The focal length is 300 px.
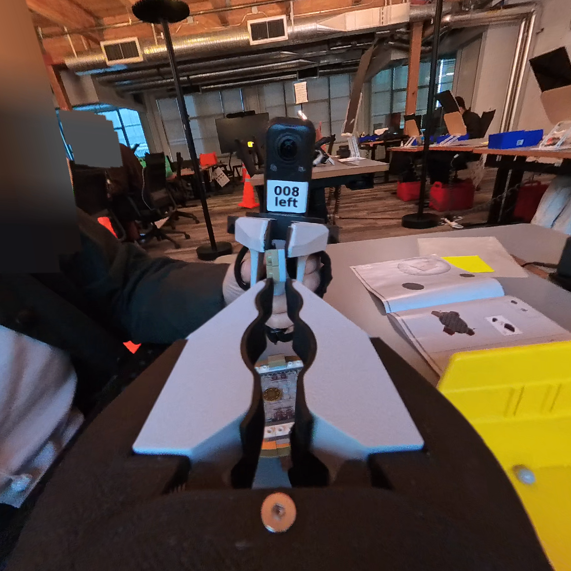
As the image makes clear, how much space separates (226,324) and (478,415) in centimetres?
18.8

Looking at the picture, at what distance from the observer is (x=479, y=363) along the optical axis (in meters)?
0.179

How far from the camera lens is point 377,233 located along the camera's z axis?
3203 millimetres

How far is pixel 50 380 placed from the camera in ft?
0.925

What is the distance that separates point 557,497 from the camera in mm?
185

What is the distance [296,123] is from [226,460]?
26.5cm

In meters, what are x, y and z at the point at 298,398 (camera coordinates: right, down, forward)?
(0.004, 0.029, 0.074)

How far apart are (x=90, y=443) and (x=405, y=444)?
0.228 ft

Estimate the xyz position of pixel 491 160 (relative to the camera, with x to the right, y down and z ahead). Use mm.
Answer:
(1727, -1034, 2566)

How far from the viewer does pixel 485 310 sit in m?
0.392

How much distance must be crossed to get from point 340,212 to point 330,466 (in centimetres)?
446.8

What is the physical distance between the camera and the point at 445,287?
17.43 inches

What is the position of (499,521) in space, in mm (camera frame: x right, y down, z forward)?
(38, 42, 49)

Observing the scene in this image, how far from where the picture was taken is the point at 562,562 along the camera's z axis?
0.511ft

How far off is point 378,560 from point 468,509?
22 millimetres

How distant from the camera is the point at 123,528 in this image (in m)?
0.045

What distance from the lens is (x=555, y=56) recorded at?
70.24 inches

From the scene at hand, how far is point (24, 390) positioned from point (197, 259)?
115.10 inches
